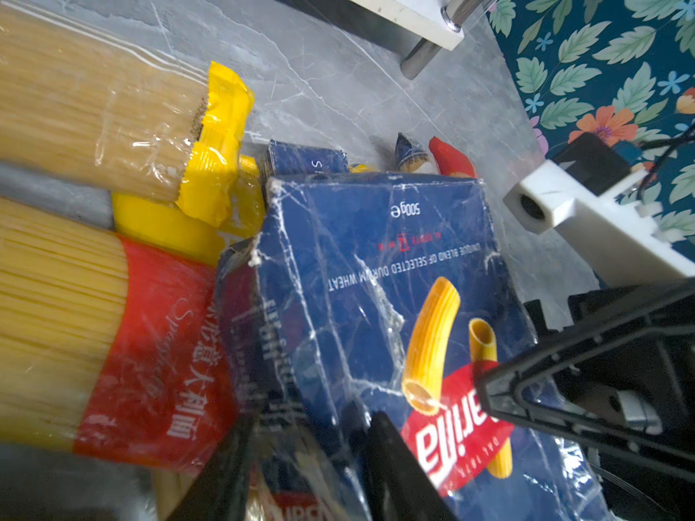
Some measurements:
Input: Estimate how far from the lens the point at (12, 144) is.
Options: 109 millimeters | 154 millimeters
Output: 109 millimeters
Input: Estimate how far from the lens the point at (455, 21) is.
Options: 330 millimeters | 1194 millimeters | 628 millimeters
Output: 330 millimeters
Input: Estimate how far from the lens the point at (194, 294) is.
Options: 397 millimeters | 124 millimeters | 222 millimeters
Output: 124 millimeters
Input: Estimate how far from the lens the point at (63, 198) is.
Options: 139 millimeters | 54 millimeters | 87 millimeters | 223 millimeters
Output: 139 millimeters
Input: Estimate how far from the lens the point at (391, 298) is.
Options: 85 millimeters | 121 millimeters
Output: 121 millimeters
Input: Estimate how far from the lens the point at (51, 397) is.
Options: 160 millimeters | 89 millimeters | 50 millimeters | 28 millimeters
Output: 89 millimeters
